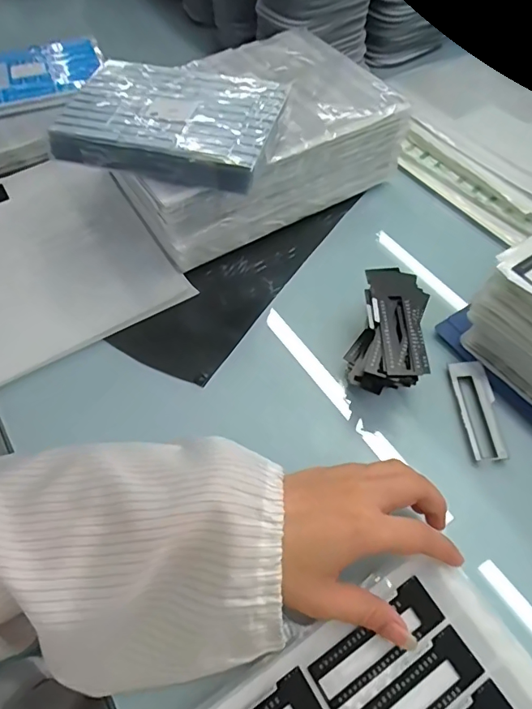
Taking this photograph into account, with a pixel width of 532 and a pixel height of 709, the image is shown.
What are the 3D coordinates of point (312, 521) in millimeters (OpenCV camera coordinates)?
(26, 94, 269)

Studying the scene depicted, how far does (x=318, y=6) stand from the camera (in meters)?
0.545

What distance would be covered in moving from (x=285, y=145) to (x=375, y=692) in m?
0.413

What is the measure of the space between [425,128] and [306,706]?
558 mm

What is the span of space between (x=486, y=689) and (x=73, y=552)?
0.249 m

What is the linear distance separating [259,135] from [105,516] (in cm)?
30.4

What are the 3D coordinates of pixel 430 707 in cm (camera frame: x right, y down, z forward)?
(9.3, 19.9, 26.8)

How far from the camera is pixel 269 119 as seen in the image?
39.3 cm

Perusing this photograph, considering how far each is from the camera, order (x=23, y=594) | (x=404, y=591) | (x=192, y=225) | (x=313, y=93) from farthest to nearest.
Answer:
(x=313, y=93)
(x=192, y=225)
(x=404, y=591)
(x=23, y=594)

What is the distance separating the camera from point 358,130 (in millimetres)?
447

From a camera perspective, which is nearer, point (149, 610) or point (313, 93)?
point (149, 610)

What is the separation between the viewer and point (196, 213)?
1.360 feet

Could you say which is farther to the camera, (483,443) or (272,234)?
(272,234)

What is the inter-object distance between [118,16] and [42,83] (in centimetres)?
52.2

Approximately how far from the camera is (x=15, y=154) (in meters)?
0.519

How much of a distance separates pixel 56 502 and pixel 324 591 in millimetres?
165

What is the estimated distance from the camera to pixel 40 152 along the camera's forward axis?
1.782 feet

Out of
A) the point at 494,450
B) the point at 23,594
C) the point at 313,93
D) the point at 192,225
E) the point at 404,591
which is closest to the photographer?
the point at 23,594

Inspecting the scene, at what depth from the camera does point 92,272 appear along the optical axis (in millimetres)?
474

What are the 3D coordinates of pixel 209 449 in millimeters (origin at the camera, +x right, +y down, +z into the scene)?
(-35, 59, 296)

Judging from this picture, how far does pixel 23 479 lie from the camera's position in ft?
0.967

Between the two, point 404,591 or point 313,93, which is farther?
point 313,93

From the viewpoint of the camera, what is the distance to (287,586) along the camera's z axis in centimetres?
26.0
